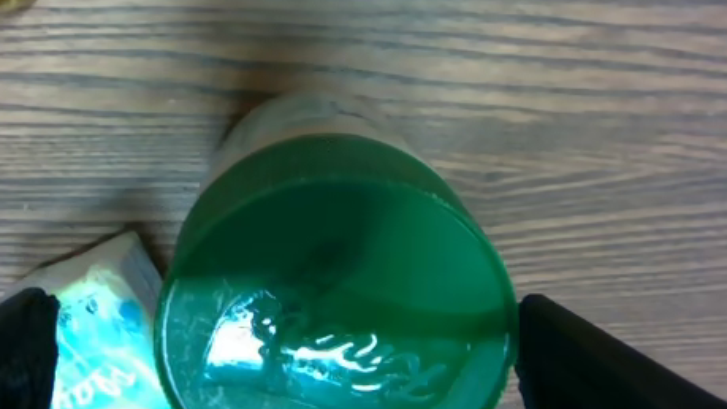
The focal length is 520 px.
(1) Would a gripper entering from the left border of the photo reach the teal packet seen at <103, 321> sooner than one entering from the right border?
Solution: yes
(2) If you extend the line from the teal packet seen at <103, 321> through the green lid seen at <333, 282> beyond the green lid seen at <333, 282>, does it keep heading left or right horizontally?
Solution: right
